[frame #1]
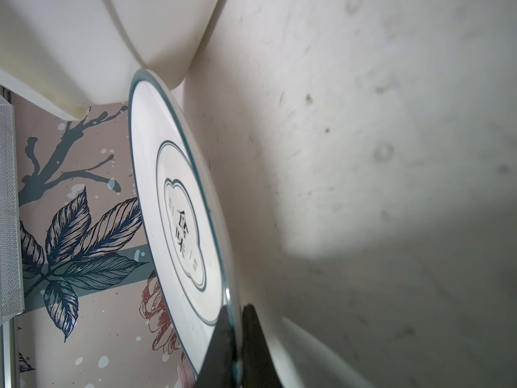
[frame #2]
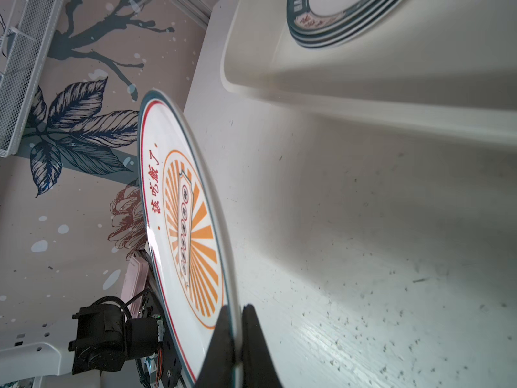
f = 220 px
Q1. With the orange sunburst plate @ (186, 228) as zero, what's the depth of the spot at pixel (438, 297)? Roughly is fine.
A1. 24 mm

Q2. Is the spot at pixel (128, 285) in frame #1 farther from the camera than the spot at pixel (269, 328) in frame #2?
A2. Yes

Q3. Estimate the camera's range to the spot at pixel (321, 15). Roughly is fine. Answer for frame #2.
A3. 265 mm

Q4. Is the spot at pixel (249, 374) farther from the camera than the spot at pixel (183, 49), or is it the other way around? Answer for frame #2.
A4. The spot at pixel (183, 49)

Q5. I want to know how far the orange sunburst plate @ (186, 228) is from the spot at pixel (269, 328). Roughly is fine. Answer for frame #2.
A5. 180 mm

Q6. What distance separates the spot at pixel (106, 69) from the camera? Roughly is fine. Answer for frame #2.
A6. 540 mm

